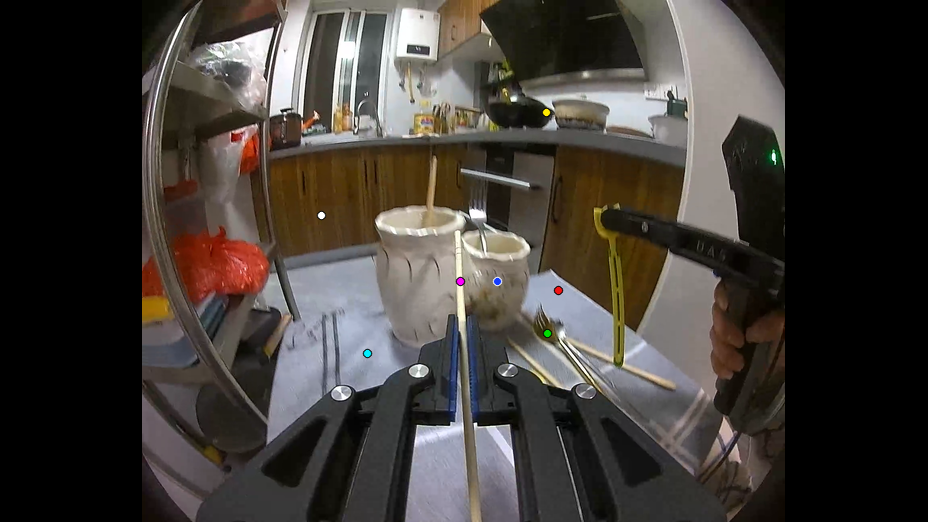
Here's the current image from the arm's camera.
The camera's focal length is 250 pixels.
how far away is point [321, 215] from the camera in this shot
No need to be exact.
137 cm
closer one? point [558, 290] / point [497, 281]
Point [497, 281]
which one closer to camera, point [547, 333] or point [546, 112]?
Point [547, 333]
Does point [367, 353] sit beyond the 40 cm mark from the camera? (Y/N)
N
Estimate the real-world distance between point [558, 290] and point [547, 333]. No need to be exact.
12 cm
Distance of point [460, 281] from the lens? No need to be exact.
16 cm
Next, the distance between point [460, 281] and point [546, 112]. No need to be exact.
123 cm
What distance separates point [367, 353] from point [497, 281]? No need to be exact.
16 cm
